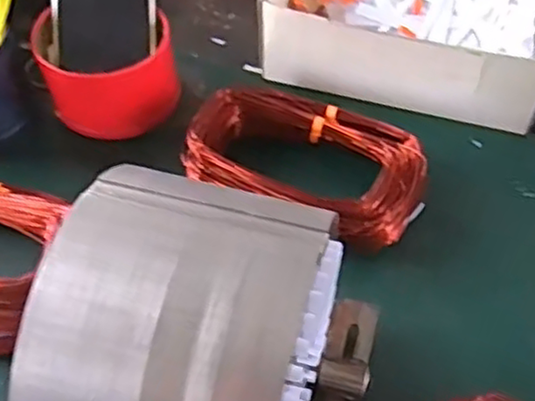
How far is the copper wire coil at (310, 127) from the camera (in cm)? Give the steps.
Edges: (197, 113), (423, 207)
Real span ≈ 19.1 cm
Span in the image = √((423 - 197)² + (207 - 113)²) = 245 px
Focal length ≈ 670 px
Distance = focal length · real span / span in the image = 670 · 19.1 / 245 = 52.2 cm
